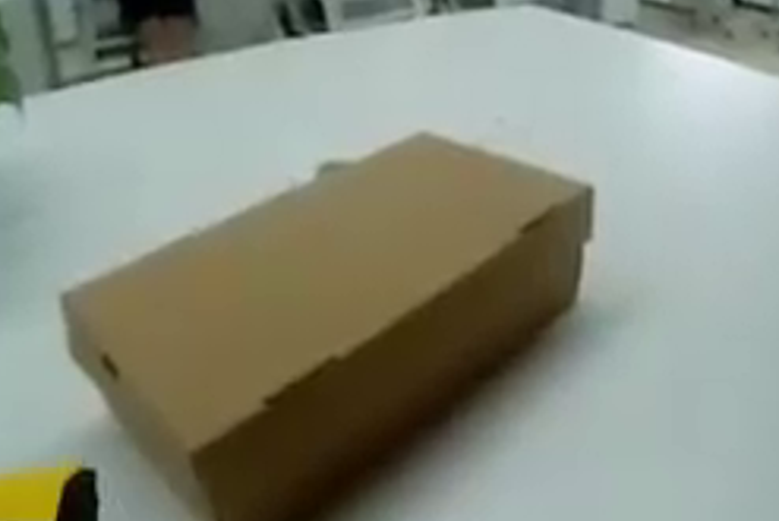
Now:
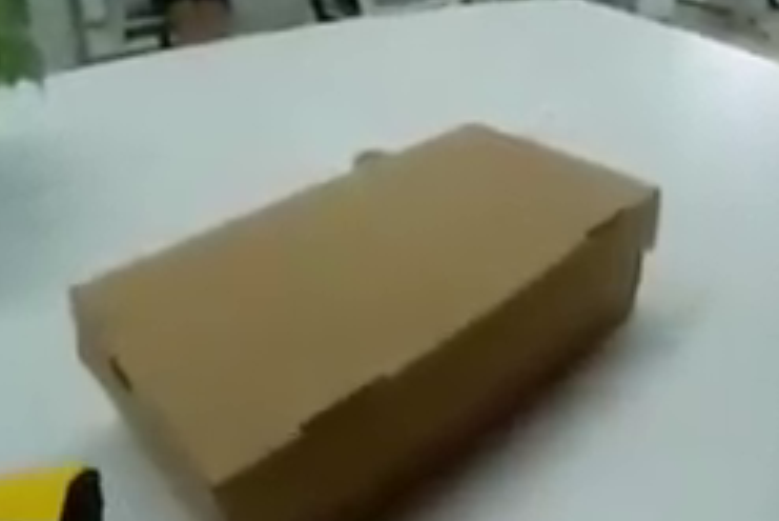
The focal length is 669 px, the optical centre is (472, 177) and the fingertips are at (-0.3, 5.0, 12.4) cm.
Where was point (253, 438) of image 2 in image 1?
[225, 411]
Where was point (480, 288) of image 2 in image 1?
[425, 279]
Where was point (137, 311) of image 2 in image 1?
[122, 310]
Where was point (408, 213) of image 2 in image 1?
[362, 216]
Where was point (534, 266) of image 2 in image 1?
[472, 259]
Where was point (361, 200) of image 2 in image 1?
[320, 206]
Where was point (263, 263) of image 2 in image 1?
[233, 263]
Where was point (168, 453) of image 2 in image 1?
[155, 438]
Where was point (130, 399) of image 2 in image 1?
[117, 387]
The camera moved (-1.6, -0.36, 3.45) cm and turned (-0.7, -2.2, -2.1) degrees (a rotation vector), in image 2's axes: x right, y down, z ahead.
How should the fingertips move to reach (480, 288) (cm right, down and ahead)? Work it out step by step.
Match in image 1: (425, 279)
Lens distortion: small
Corrected for the turn = (425, 279) rotated by (0.7, 2.2, 2.1) degrees = (447, 269)
Disparity in x = 447 − 480 = -33 px
Pixels from centre = 447 − 472 = -25 px
Depth = (focal length × move right − pixels from centre × move ahead) / disparity = (669 × (-1.6) − (-25) × 3.45) / (-33) = (-1070.4 − (-86.25)) / (-33) = -984.15 / (-33) = 29.8 cm
Right of the camera = (x − centre x) × depth / focal length = (480 − 472) × 29.8 / 669 = 0.4 cm
Down from the camera = (y − centre y) × depth / focal length = (288 − 177) × 29.8 / 669 = 4.9 cm
Offset = (right, down, depth) − fingertips = (0.4, 4.9, 29.8) − (-0.3, 5.0, 12.4) = (0.7, -0.1, 17.4) cm
Would the fingertips close on that exact spot? no
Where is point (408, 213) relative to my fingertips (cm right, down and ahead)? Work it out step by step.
Match in image 1: (362, 216)
Lens distortion: small
Corrected for the turn = (362, 216) rotated by (0.7, 2.2, 2.1) degrees = (387, 204)
Disparity in x = 387 − 408 = -21 px
Pixels from centre = 387 − 472 = -85 px
Depth = (focal length × move right − pixels from centre × move ahead) / disparity = (669 × (-1.6) − (-85) × 3.45) / (-21) = (-1070.4 − (-293.25)) / (-21) = -777.15 / (-21) = 37.0 cm
Right of the camera = (x − centre x) × depth / focal length = (408 − 472) × 37.0 / 669 = -3.5 cm
Down from the camera = (y − centre y) × depth / focal length = (213 − 177) × 37.0 / 669 = 2.0 cm
Offset = (right, down, depth) − fingertips = (-3.5, 2.0, 37.0) − (-0.3, 5.0, 12.4) = (-3.2, -3.0, 24.6) cm
Would the fingertips close on that exact spot? no
